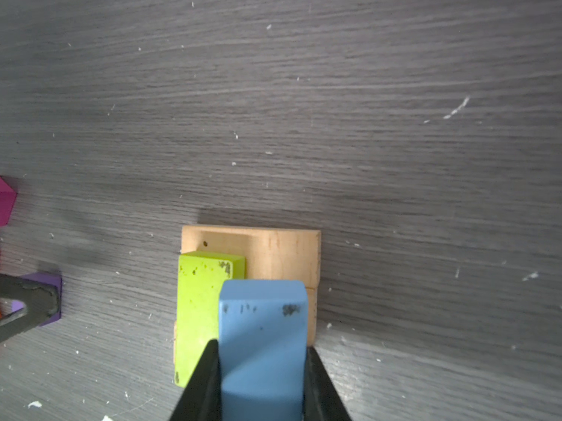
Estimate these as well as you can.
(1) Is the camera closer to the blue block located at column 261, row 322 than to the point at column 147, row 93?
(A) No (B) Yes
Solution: (B) Yes
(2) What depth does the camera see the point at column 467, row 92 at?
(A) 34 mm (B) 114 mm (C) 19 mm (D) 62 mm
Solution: (B) 114 mm
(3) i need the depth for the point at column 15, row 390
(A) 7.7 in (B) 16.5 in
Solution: (A) 7.7 in
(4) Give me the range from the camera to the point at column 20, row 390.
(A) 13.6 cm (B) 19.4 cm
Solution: (B) 19.4 cm
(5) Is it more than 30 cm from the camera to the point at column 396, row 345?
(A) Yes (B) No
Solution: (B) No
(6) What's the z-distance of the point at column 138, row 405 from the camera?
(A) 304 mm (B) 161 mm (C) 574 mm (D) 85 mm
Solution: (B) 161 mm
